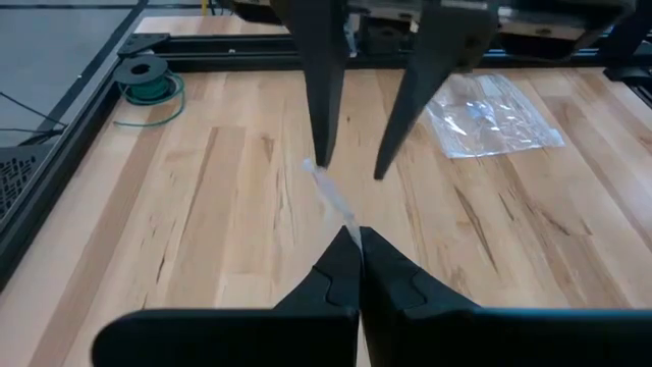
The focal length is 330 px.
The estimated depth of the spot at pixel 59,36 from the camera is 216cm.
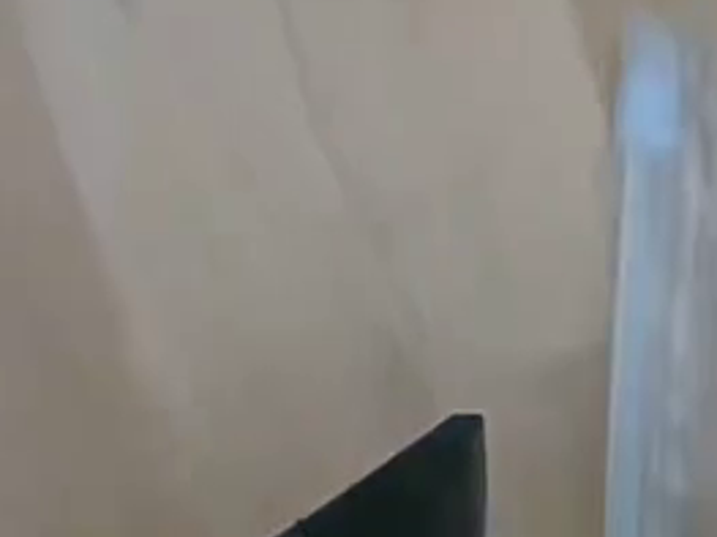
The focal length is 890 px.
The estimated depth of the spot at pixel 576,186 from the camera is 15cm.
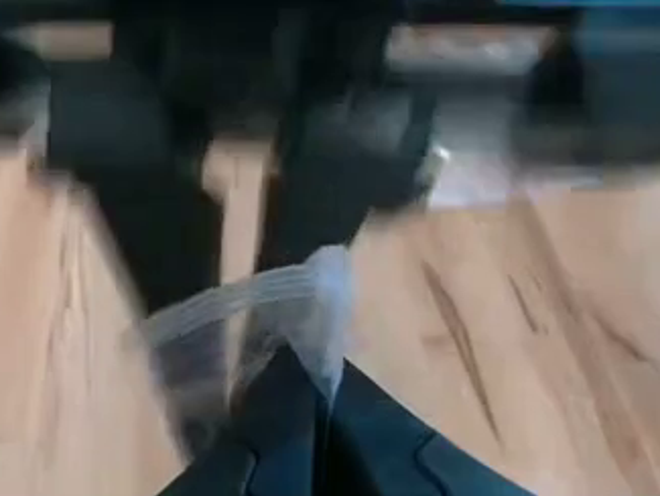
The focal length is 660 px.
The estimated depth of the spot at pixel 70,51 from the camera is 12cm.
